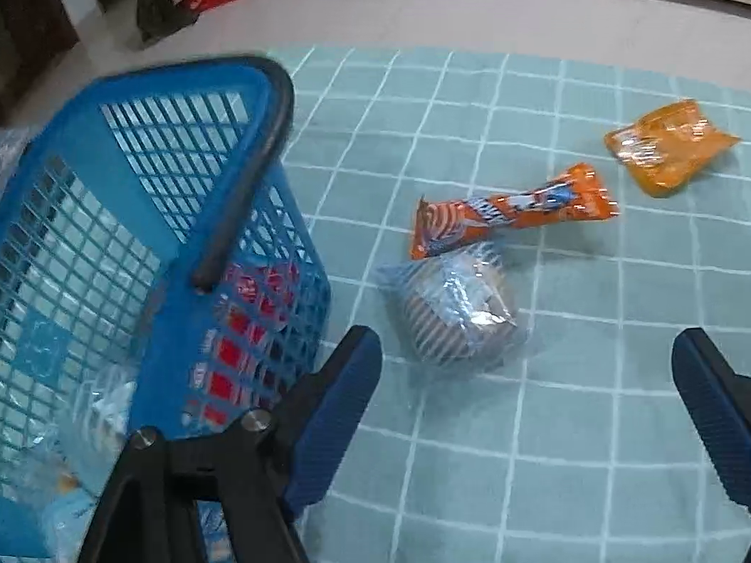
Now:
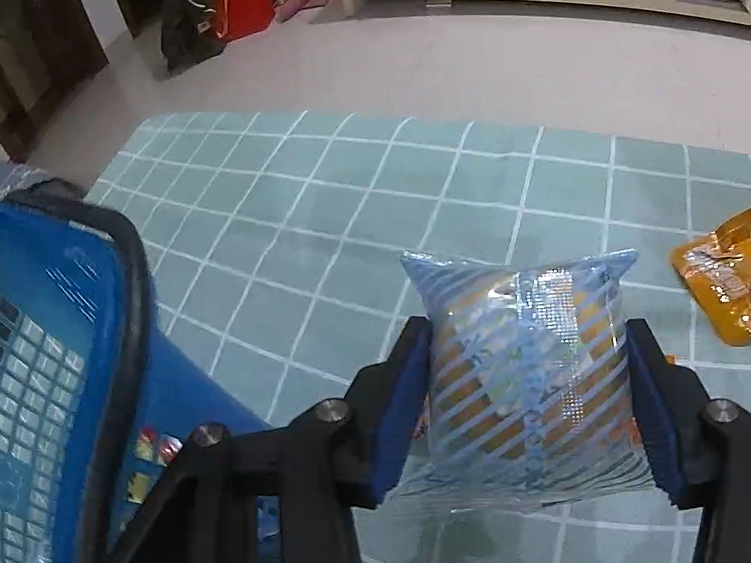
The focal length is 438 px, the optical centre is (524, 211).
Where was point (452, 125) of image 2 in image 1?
[437, 53]
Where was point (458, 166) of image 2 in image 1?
[443, 81]
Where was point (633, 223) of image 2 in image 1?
[577, 116]
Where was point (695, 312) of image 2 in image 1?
[623, 173]
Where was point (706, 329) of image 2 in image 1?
[632, 184]
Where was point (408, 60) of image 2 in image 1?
[379, 24]
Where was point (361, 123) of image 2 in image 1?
[363, 53]
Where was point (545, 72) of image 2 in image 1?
[507, 35]
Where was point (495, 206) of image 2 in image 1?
[472, 105]
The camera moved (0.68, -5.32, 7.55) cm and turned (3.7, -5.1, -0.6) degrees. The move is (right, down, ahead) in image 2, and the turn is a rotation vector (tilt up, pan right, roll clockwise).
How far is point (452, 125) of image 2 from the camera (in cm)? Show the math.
Match in image 1: (437, 53)
Lens distortion: too large to triangulate
Depth ≈ 27.7 cm
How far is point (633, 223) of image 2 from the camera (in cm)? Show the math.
Match in image 1: (577, 116)
Lens distortion: small
With the camera's turn undone = (577, 116) rotated by (-3.7, 5.1, 0.6) degrees = (617, 145)
Parallax in y = 145 − 223 = -78 px
Pixels from centre = 145 − 211 = -66 px
Depth = (focal length × move down − pixels from centre × move ahead) ÷ parallax = (438 × (-5.32) − (-66) × 7.55) ÷ (-78) = (-2330.16 − (-498.3)) ÷ (-78) = -1831.86 ÷ (-78) = 23.5 cm
